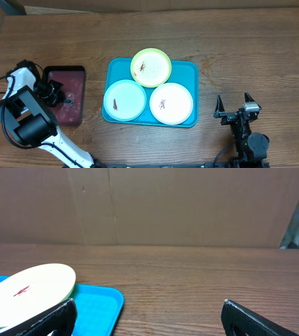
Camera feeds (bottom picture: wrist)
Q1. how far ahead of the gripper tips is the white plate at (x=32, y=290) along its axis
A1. 22.2 cm.

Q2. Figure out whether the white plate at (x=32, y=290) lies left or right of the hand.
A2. Left.

